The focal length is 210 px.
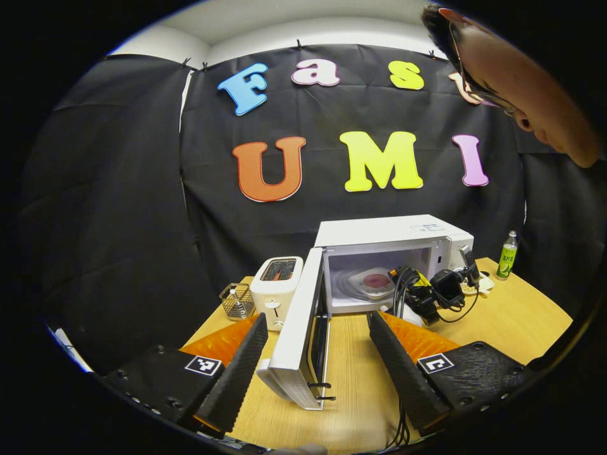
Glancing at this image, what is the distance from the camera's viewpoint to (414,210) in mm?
781

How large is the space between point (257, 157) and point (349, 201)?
439mm

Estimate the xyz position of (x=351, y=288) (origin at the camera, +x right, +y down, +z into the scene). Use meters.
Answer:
(0.148, 0.216, 0.589)

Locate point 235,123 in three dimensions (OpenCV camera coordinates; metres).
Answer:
(-0.314, -0.521, 0.755)

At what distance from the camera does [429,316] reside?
0.290m

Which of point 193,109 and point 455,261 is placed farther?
point 193,109

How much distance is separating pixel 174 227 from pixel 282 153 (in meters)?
0.579

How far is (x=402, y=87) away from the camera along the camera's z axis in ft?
2.200

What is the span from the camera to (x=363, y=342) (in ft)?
1.302

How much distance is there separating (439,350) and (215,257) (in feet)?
3.035

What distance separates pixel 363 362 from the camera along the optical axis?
0.332 metres

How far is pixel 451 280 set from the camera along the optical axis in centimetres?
29.1

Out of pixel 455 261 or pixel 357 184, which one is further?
pixel 357 184

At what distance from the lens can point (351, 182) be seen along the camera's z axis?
0.798 metres

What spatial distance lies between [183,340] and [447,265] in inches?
43.70

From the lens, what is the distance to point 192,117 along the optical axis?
0.734 metres

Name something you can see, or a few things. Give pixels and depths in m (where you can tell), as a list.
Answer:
- green bottle (507, 255)
- white toaster (275, 284): 0.464 m
- white microwave oven (392, 235): 0.467 m
- wooden table (508, 315)
- glass turntable (356, 285)
- small wire basket (236, 301)
